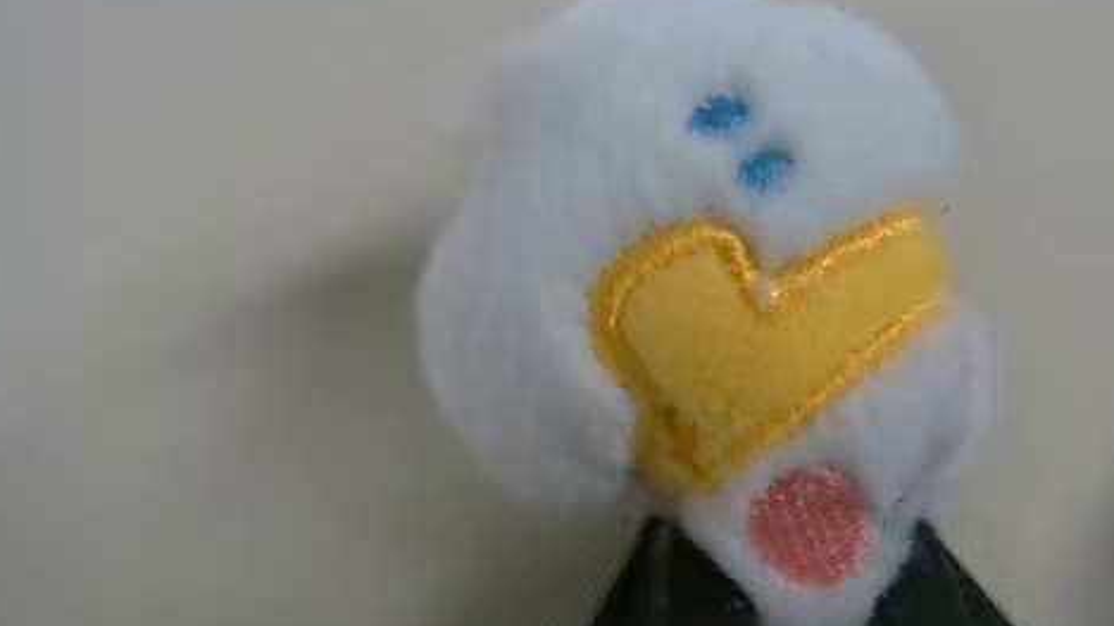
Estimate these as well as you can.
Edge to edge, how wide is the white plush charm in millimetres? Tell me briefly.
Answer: 52mm or so.
